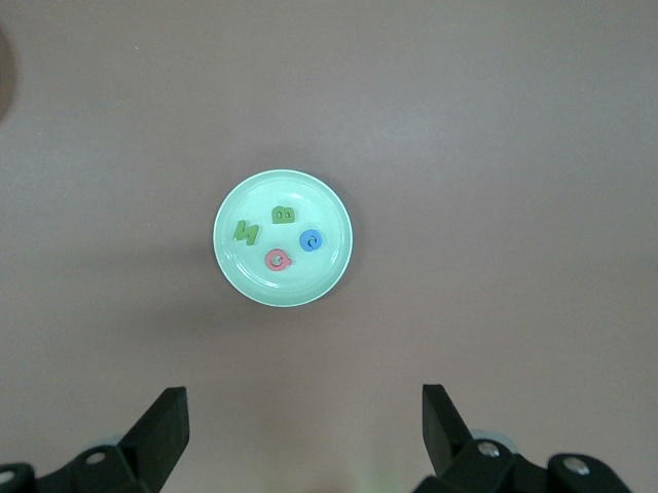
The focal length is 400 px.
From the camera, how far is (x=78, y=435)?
0.637 m

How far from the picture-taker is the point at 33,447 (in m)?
0.639

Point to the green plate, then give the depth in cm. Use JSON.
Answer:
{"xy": [283, 237], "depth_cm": 58.9}

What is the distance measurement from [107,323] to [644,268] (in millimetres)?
835

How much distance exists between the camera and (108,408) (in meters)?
0.631

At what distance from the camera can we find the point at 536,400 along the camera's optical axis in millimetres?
645

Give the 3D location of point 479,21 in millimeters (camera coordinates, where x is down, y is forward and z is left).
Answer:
(-316, 548, -206)

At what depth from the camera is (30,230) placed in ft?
1.908

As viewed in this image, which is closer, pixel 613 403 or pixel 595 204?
pixel 595 204

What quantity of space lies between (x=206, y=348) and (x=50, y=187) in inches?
12.89

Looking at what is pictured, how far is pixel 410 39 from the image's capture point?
55.0cm

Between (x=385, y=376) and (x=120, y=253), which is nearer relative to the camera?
(x=120, y=253)

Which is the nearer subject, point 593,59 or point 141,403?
point 593,59

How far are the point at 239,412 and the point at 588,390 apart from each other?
57.0 cm

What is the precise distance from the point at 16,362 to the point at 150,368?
207 millimetres

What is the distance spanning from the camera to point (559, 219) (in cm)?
59.6

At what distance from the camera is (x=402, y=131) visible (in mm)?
571

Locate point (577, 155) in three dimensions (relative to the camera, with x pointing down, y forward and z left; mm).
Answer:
(-137, 581, -362)
